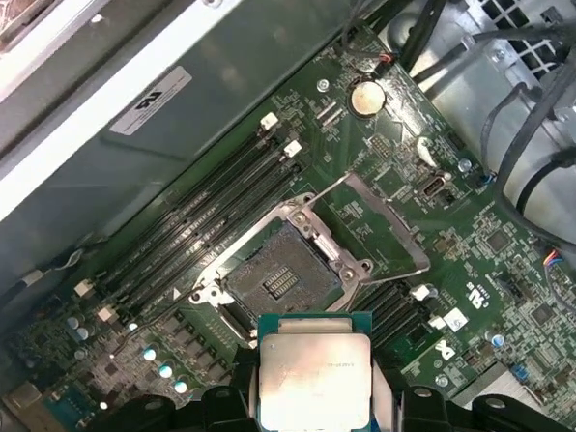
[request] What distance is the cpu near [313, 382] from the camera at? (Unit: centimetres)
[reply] 14.7
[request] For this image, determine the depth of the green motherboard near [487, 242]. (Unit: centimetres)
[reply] 24.3
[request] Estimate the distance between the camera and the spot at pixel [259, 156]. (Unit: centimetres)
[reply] 23.3
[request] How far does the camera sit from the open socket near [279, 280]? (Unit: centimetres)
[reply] 24.3
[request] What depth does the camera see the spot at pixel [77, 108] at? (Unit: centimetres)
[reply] 8.8
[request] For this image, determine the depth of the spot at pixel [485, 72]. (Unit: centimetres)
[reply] 24.8
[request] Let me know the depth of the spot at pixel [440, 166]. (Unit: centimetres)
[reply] 24.0
